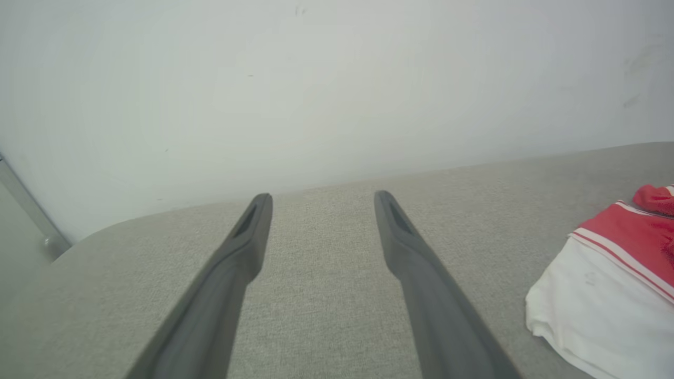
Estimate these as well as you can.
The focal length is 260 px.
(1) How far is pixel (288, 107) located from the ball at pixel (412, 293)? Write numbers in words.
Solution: can't see any ball
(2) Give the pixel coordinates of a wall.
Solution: (337, 79)
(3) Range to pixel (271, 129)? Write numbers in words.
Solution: five hundred twenty-six millimetres
